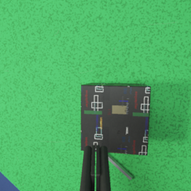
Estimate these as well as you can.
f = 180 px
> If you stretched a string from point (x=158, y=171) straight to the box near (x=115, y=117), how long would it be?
About 12.9 cm.
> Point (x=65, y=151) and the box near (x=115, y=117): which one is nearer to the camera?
The box near (x=115, y=117).
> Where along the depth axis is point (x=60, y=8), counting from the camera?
About 25.1 cm.
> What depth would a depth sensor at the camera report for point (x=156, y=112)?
About 24.6 cm.
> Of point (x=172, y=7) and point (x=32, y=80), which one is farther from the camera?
Point (x=32, y=80).
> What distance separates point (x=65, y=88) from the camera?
About 26.3 cm.
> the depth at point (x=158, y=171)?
About 25.4 cm.
